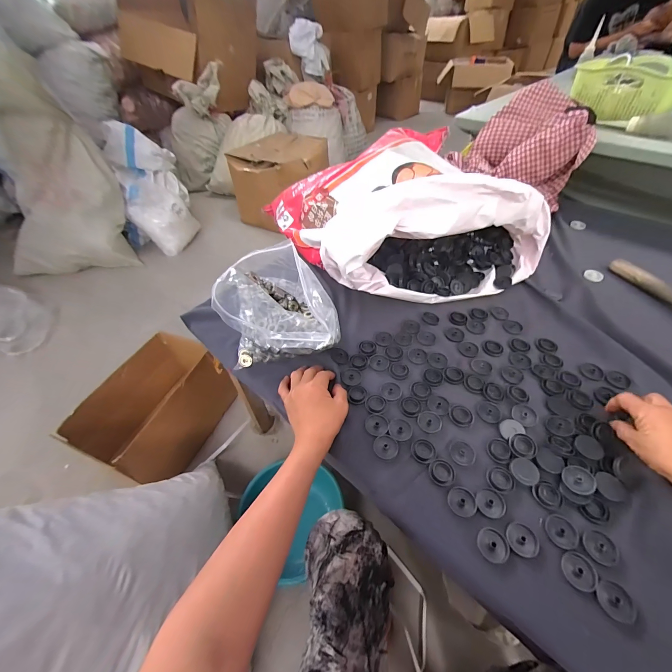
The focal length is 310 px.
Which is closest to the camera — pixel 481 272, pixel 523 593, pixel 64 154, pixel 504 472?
pixel 523 593

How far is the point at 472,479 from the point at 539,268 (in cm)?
50.2

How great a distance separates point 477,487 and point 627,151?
0.862 m

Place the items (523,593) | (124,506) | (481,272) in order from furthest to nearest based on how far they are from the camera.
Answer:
(481,272) → (124,506) → (523,593)

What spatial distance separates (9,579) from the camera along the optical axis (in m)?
0.377

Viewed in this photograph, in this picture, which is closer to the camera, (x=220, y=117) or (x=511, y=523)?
(x=511, y=523)

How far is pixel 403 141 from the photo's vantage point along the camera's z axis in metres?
0.747

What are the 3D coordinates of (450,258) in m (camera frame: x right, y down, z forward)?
(0.251, -0.170, 0.681)

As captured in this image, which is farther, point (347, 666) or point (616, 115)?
point (616, 115)

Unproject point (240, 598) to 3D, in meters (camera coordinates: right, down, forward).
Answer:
(-0.084, 0.229, 0.270)

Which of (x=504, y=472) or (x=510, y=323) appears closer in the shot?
(x=504, y=472)

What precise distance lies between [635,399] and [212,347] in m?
0.672

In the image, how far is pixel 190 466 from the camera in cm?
89.9

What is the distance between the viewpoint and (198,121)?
213.7 centimetres

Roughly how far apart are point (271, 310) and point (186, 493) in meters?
0.445

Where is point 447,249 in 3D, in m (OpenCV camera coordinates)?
(0.247, -0.191, 0.686)

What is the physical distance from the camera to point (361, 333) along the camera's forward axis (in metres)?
0.575

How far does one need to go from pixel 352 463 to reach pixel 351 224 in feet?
1.338

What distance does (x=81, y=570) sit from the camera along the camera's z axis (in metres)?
0.427

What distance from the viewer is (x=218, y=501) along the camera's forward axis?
693 mm

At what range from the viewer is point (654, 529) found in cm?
35.9

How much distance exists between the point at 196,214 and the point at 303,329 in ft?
5.718

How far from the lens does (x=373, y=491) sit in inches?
15.82
